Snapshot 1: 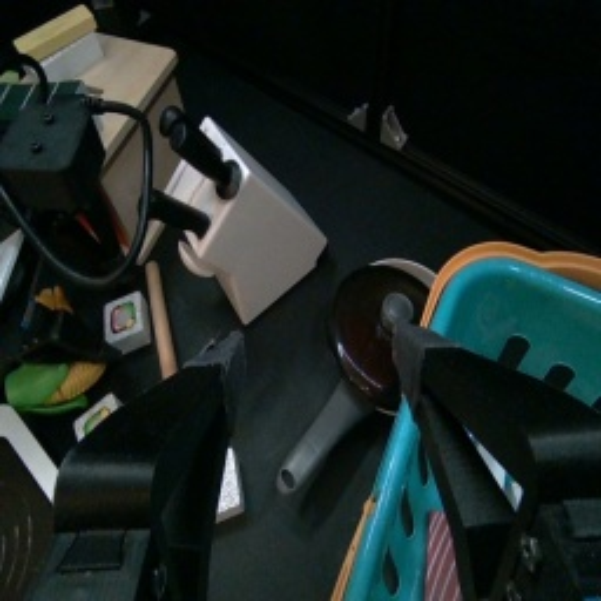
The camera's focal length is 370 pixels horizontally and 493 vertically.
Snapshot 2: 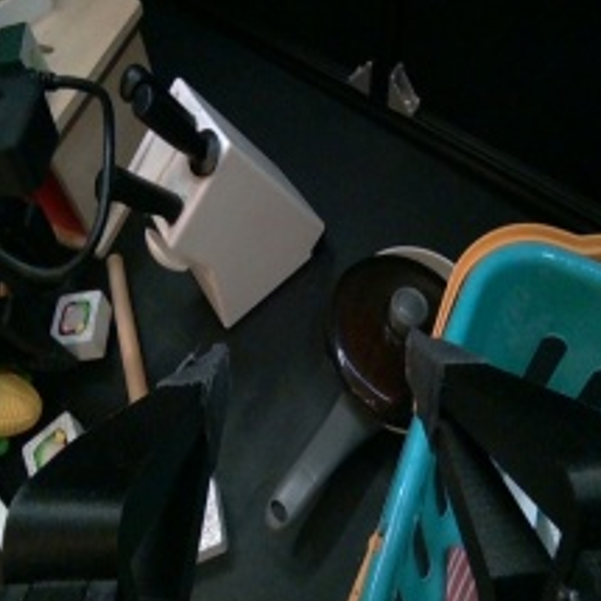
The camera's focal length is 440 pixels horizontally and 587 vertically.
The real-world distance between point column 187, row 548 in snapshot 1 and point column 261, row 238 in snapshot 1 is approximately 28.0 cm.
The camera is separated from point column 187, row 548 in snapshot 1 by 9.9 cm.
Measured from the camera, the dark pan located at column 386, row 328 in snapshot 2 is 34.7 cm away.
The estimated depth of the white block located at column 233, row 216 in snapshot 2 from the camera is 34.7 cm.
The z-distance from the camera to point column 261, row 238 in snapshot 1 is 36.2 cm.
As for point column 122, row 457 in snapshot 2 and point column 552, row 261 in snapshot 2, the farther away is point column 552, row 261 in snapshot 2.
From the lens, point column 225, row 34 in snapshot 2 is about 63.5 cm away.
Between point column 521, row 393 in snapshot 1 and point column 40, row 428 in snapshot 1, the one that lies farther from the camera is point column 40, row 428 in snapshot 1.
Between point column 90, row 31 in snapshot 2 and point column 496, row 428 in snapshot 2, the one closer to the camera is point column 496, row 428 in snapshot 2.
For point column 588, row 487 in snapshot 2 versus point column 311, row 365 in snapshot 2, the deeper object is point column 311, row 365 in snapshot 2.
